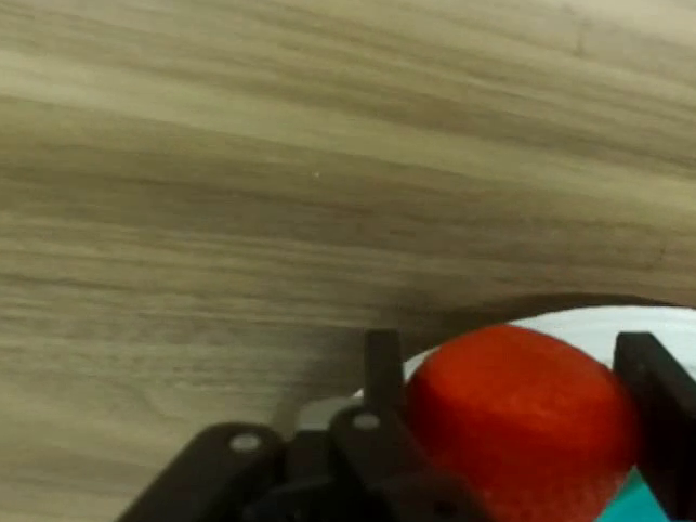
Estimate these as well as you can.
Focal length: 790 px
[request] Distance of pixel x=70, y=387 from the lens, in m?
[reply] I'd estimate 0.224 metres.
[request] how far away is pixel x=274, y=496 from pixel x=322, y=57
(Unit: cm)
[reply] They're about 11.7 centimetres apart.
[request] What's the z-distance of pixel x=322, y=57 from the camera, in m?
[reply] Around 0.195 metres.
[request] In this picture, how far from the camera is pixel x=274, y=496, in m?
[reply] About 0.113 metres.
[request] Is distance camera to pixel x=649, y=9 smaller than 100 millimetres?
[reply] no
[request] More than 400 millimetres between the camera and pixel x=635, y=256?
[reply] no
